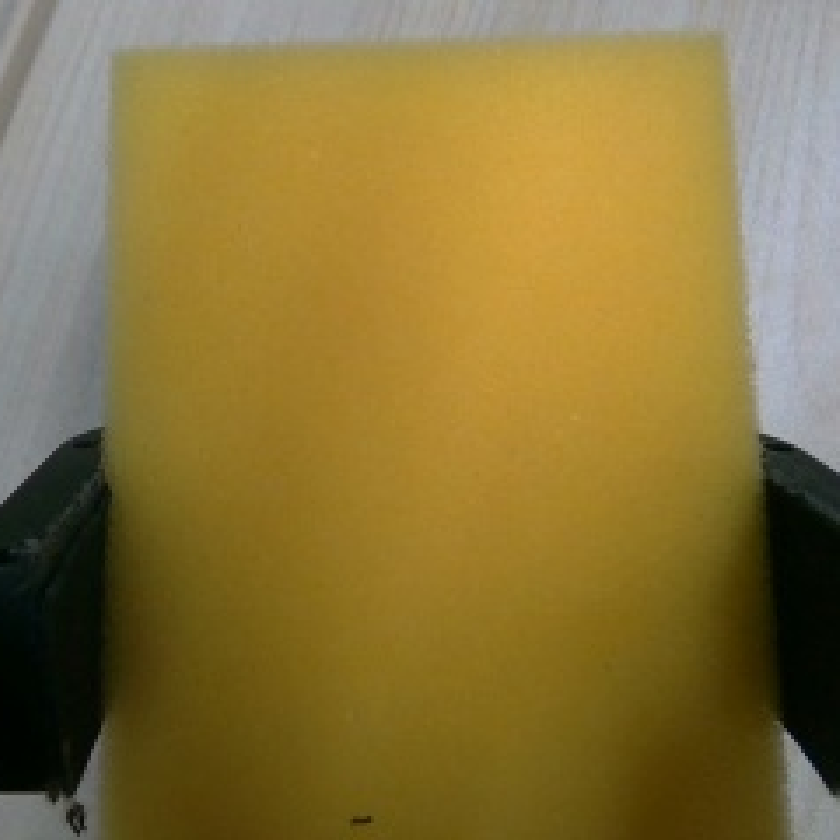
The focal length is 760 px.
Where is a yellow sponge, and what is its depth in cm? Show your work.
Location: (425, 435)
Opposite edges: (110, 444), (757, 438)
Size in the image = √((757 − 110)² + (444 − 438)²) = 647 px
Physical size ≈ 6.8 cm
Depth = focal length × physical size / size in the image = 760 × 6.8 / 647 = 8.0 cm
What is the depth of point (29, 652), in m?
0.066
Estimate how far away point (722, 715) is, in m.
0.076
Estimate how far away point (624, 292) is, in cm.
7.7
